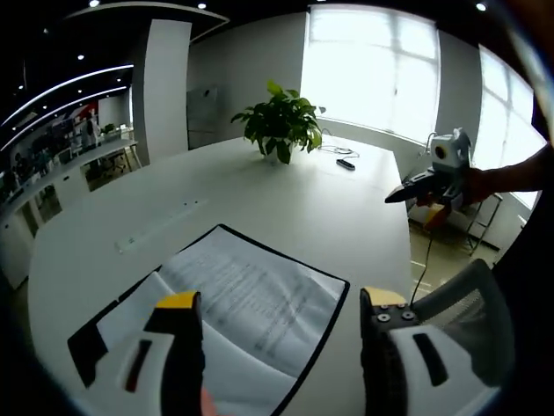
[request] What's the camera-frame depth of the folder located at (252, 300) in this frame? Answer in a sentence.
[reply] It's 0.26 meters away.
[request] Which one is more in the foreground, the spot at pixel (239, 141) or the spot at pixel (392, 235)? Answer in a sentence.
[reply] The spot at pixel (392, 235) is in front.
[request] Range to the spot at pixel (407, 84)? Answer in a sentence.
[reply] That's 1.42 meters.
